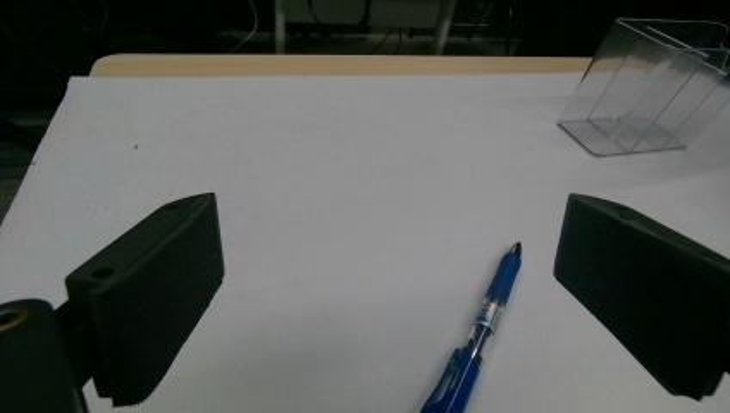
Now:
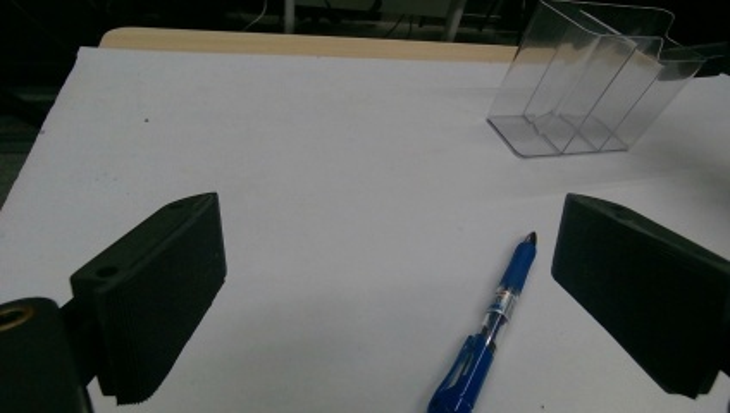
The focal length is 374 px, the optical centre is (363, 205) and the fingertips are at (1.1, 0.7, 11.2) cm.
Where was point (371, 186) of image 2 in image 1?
[359, 202]
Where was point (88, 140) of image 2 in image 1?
[79, 169]
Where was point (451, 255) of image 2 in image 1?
[438, 268]
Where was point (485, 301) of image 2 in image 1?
[471, 313]
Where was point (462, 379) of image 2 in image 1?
[449, 393]
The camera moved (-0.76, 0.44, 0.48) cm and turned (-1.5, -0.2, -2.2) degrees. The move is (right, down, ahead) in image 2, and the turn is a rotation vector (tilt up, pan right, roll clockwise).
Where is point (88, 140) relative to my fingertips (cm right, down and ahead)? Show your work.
Match in image 1: (79, 169)
Lens distortion: small
Corrected for the turn = (79, 169) rotated by (1.5, 0.2, 2.2) degrees = (82, 148)
Shift in y = 148 - 140 = 8 px, too small to triangulate
Depth ≈ 23.6 cm
Right of the camera ≈ -17.5 cm
Down from the camera ≈ -4.2 cm
From the fingertips = (right, down, depth) - fingertips = (-17.5, -4.2, 23.6) - (1.1, 0.7, 11.2) = (-18.6, -4.9, 12.4) cm
Would closing now pinch that exact spot? no
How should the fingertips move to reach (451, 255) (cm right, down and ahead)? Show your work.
Match in image 1: (438, 268)
Lens distortion: small
Corrected for the turn = (438, 268) rotated by (1.5, 0.2, 2.2) degrees = (437, 261)
Shift in x = 437 - 451 = -14 px
Pixels from centre = 437 - 363 = 74 px
Depth = (focal length × move right - pixels from centre × move ahead) / shift = (374 × (-0.76) - 74 × 0.48) / (-14) = (-284.24 - 35.52) / (-14) = -319.76 / (-14) = 22.8 cm
Right of the camera = (x - centre x) × depth / focal length = (451 - 363) × 22.8 / 374 = 5.4 cm
Down from the camera = (y - centre y) × depth / focal length = (255 - 205) × 22.8 / 374 = 3.0 cm
From the fingertips = (right, down, depth) - fingertips = (5.4, 3.0, 22.8) - (1.1, 0.7, 11.2) = (4.3, 2.3, 11.6) cm
Would closing now pinch that exact spot? no
